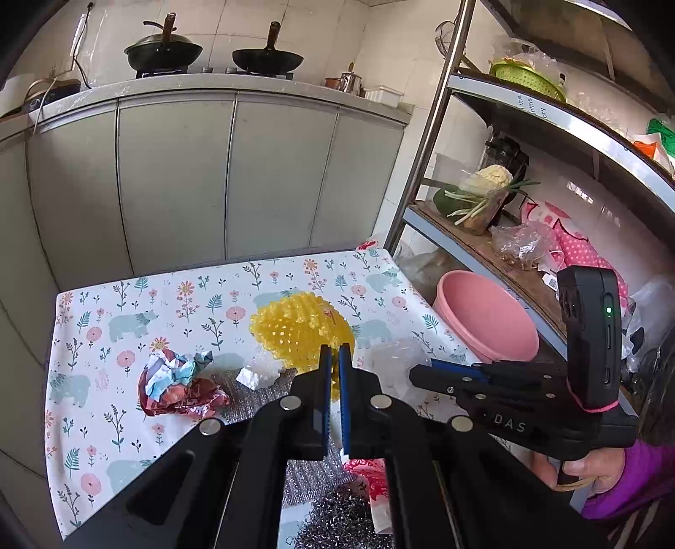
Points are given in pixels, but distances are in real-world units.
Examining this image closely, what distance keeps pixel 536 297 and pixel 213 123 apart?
0.989 m

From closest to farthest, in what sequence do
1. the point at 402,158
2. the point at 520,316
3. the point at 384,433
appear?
the point at 384,433, the point at 520,316, the point at 402,158

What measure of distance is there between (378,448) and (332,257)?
13.51 inches

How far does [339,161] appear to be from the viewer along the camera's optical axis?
0.989 meters

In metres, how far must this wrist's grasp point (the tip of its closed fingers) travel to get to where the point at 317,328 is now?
0.018

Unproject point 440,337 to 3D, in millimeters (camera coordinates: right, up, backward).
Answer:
(141, -67, -324)

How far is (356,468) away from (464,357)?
0.210 m

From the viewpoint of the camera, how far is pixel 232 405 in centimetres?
19.0

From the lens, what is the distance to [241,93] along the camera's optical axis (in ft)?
2.034

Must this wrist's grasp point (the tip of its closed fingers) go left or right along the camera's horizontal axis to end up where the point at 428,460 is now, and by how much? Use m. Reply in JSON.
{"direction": "right", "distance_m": 0.024}

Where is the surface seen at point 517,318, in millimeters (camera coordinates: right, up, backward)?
(367, -63, -429)

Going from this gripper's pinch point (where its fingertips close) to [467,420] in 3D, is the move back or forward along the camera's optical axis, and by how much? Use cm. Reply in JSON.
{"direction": "back", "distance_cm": 6.5}

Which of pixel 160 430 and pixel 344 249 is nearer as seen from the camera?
pixel 160 430

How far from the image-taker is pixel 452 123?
83.1 cm

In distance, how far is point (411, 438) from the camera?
0.197 feet

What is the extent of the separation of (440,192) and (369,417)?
62.5 cm

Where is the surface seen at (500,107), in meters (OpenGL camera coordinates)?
(0.407, 0.442, -0.425)

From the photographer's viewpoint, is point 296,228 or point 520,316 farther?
point 296,228

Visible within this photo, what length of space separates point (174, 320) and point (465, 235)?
0.615 meters

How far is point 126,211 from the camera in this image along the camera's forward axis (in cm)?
63.8

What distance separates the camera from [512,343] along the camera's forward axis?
1.399 feet

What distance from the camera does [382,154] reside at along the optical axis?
1.065 meters

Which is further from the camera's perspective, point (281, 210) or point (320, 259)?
point (281, 210)

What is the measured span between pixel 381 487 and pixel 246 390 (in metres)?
0.136

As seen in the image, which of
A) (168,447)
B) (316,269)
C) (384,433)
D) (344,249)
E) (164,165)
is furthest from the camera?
(344,249)

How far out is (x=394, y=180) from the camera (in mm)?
1175

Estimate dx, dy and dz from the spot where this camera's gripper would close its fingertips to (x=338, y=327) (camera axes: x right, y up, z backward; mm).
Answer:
(2, 12, -18)
